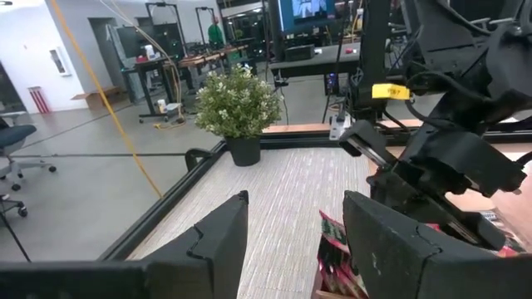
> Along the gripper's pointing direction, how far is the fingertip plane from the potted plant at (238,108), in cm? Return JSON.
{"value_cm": 43.2}
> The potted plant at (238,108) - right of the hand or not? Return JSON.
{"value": false}
